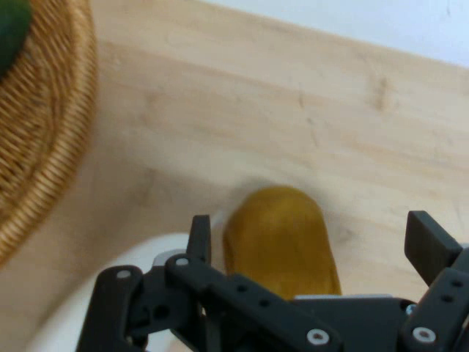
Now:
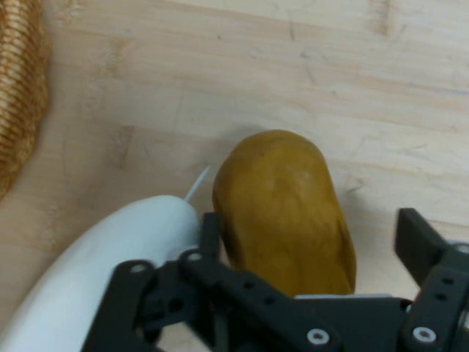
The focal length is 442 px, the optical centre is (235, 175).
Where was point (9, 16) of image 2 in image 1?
[76, 78]
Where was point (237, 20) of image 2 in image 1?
[255, 86]
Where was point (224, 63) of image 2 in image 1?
[241, 121]
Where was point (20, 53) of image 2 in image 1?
[81, 109]
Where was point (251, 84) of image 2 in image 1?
[263, 141]
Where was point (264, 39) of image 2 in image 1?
[277, 104]
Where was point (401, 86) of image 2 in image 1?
[392, 155]
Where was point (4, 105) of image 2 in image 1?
[65, 152]
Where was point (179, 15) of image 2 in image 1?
[205, 77]
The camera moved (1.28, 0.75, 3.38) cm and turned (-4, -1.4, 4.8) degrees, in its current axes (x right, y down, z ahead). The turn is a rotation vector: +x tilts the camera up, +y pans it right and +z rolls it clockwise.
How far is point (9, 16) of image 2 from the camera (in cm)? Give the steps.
Match in image 1: (76, 78)
Lens distortion: small
With the camera's turn undone = (76, 78) rotated by (4, 1.4, -4.8) degrees = (77, 60)
Disparity in x = 77 − 9 = 68 px
Pixels from centre = 77 − 235 = -158 px
Depth = (focal length × move right − pixels from centre × move ahead) ÷ disparity = (442 × 1.28 − (-158) × 3.38) ÷ 68 = (565.76 − (-534.04)) ÷ 68 = 1099.8 ÷ 68 = 16.2 cm
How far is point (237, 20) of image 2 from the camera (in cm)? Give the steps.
Match in image 1: (255, 86)
Lens distortion: small
With the camera's turn undone = (255, 86) rotated by (4, 1.4, -4.8) degrees = (257, 51)
Disparity in y = 51 − 20 = 31 px
Pixels from centre = 51 − 175 = -124 px
Depth = (focal length × move down − pixels from centre × move ahead) ÷ disparity = (442 × 0.75 − (-124) × 3.38) ÷ 31 = (331.5 − (-419.12)) ÷ 31 = 750.62 ÷ 31 = 24.2 cm
